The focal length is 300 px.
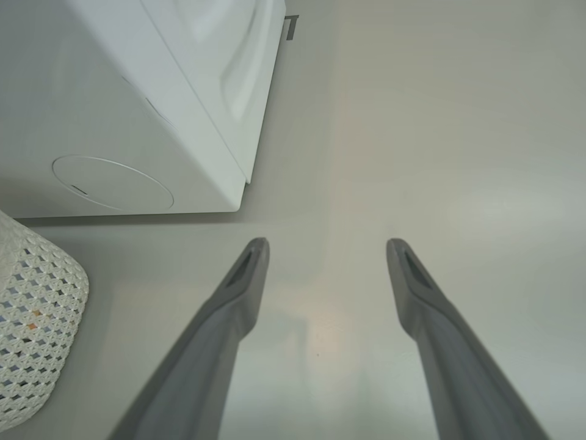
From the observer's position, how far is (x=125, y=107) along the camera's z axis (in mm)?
234

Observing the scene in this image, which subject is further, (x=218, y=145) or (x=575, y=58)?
(x=575, y=58)

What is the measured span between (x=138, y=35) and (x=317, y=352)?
295 millimetres

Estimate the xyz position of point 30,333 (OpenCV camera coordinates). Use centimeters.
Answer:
(-25.3, 10.9, 28.9)

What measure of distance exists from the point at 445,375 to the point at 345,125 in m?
0.435

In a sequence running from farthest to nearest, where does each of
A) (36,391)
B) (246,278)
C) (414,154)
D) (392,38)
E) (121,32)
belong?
(392,38) → (414,154) → (36,391) → (121,32) → (246,278)

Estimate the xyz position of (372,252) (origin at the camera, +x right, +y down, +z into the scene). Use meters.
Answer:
(0.091, 0.037, 0.336)

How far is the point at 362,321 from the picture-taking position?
0.296 meters

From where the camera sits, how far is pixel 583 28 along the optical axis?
471mm

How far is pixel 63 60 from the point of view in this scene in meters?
0.202

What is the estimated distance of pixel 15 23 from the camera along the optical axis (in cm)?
18.2

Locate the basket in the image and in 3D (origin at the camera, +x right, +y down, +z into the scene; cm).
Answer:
(17,305), at (-25.4, 7.8, 27.9)

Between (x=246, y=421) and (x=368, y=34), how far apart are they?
64.7 cm

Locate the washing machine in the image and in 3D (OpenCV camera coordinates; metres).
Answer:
[108, 92], at (-0.129, -0.089, 0.224)

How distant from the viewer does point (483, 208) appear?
0.335m

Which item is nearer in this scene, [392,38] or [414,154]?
[414,154]

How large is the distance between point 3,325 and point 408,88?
0.568 m

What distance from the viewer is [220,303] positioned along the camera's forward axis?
8.0cm

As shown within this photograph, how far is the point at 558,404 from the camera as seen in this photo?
0.717ft
